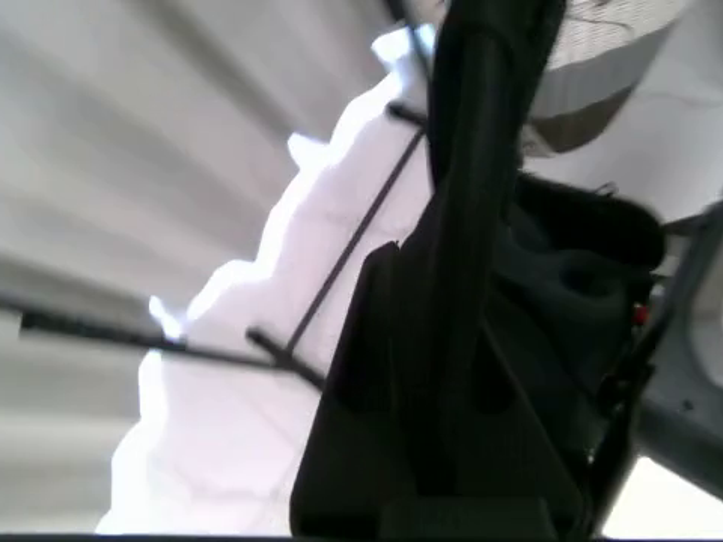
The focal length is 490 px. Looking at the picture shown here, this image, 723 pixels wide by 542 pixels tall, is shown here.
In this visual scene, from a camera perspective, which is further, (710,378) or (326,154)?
(326,154)

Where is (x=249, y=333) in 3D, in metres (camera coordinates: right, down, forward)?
(-0.288, 0.161, 1.263)

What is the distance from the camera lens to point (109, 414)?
1.34m

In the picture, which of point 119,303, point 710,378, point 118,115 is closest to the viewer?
point 710,378

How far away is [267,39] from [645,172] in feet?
2.98

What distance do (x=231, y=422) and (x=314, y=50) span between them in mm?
965

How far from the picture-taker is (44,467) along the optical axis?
50.67 inches

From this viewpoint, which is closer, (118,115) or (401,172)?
(118,115)

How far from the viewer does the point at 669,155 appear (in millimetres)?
1080

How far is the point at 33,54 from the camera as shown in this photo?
0.82 m

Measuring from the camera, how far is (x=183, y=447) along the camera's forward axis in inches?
49.05

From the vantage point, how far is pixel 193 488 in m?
1.21

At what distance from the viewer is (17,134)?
866mm

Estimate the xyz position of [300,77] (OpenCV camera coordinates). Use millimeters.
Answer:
(-157, -499, 1265)

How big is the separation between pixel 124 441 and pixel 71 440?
0.487 ft

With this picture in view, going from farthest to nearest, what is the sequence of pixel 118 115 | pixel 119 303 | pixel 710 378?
pixel 119 303 > pixel 118 115 > pixel 710 378

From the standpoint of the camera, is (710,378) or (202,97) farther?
(202,97)

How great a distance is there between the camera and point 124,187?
1076mm

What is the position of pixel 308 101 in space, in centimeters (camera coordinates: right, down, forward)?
(-14.5, -45.9, 132.9)

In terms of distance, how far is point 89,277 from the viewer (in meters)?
1.13

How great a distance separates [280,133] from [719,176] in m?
1.03

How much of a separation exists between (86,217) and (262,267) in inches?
17.12

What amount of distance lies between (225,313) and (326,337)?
30.1cm
